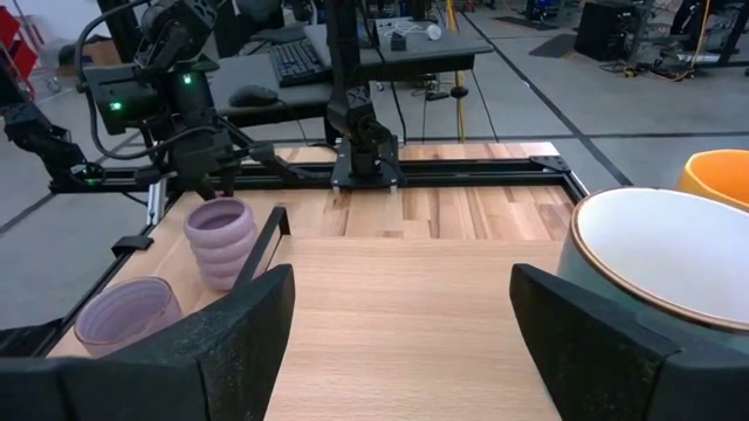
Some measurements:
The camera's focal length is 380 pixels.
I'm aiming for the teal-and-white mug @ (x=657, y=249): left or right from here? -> right
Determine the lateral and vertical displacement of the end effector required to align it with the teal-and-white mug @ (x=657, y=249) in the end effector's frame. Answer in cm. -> 12.0 right and 2.1 down
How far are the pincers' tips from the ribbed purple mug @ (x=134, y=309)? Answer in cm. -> 42.0
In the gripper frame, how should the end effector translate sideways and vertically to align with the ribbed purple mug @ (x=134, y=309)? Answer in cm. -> 27.3 left and 19.1 down
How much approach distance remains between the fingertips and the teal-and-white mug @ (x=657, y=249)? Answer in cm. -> 5.9
